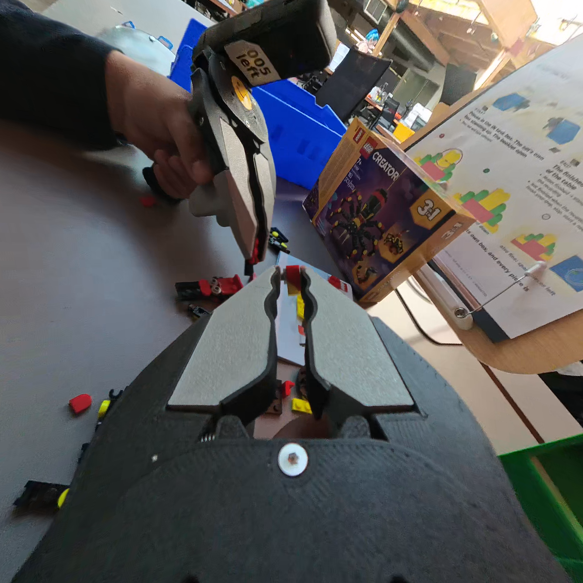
So how far away from us is the point at 369,308 in this picture? Answer in a sentence.
From where the picture was taken, the point at 369,308 is about 312 mm away.

Which has the larger distance to the camera, the point at 519,104 or the point at 524,367? Answer in a sentence.
Of the point at 519,104 and the point at 524,367, the more remote from the camera is the point at 519,104.

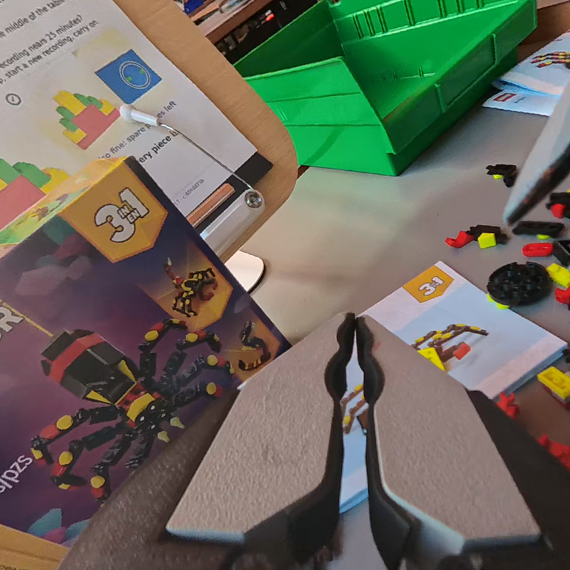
So how far away from us is the point at 443,519 in this picture? Answer in a sentence.
From where the picture was taken, the point at 443,519 is about 57 mm away.

Which has the larger distance to the camera, the point at 411,239 or the point at 400,290? Answer in a sentence.
Of the point at 411,239 and the point at 400,290, the more remote from the camera is the point at 411,239.

